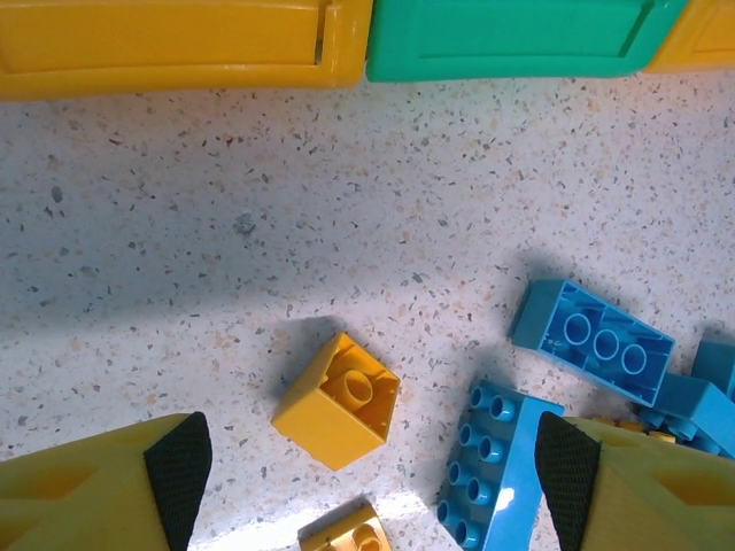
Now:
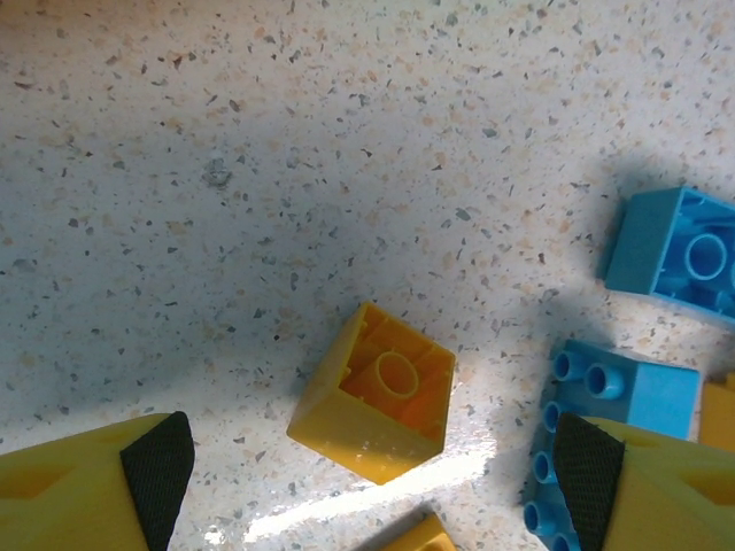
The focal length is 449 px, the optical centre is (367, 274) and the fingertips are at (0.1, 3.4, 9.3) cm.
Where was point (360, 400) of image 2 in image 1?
[332, 399]
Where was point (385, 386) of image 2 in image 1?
[349, 393]
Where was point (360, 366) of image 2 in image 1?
[333, 377]
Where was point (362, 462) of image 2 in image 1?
[323, 450]
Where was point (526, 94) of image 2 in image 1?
[470, 200]
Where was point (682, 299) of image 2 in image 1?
[562, 357]
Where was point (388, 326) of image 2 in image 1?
[355, 352]
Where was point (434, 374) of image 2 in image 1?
[384, 391]
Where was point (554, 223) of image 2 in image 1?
[481, 292]
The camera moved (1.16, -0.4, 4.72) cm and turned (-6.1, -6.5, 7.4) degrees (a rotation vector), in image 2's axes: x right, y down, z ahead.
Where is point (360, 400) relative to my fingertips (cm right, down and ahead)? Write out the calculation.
Match in image 1: (332, 399)
Lens distortion: small
With the camera's turn undone = (332, 399) rotated by (6.1, 6.5, -7.4) degrees = (396, 349)
Disparity in y = 349 - 400 = -51 px
Pixels from centre = 349 - 274 = 75 px
Depth = (focal length * move down - pixels from centre * move ahead) / disparity = (449 * (-0.4) - 75 * 4.72) / (-51) = (-179.6 - 354) / (-51) = -533.6 / (-51) = 10.5 cm
Right of the camera = (x - centre x) * depth / focal length = (360 - 367) * 10.5 / 449 = -0.2 cm
Down from the camera = (y - centre y) * depth / focal length = (400 - 274) * 10.5 / 449 = 2.9 cm
Offset = (right, down, depth) - fingertips = (-0.2, 2.9, 10.5) - (0.1, 3.4, 9.3) = (-0.3, -0.5, 1.2) cm
Between the fingers? maybe
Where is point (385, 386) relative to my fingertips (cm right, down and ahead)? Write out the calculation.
Match in image 1: (349, 393)
Lens distortion: small
With the camera's turn undone = (349, 393) rotated by (6.1, 6.5, -7.4) degrees = (412, 342)
Disparity in y = 342 - 386 = -44 px
Pixels from centre = 342 - 274 = 68 px
Depth = (focal length * move down - pixels from centre * move ahead) / disparity = (449 * (-0.4) - 68 * 4.72) / (-44) = (-179.6 - 320.96) / (-44) = -500.56 / (-44) = 11.4 cm
Right of the camera = (x - centre x) * depth / focal length = (385 - 367) * 11.4 / 449 = 0.5 cm
Down from the camera = (y - centre y) * depth / focal length = (386 - 274) * 11.4 / 449 = 2.8 cm
Offset = (right, down, depth) - fingertips = (0.5, 2.8, 11.4) - (0.1, 3.4, 9.3) = (0.4, -0.6, 2.1) cm
Between the fingers? no
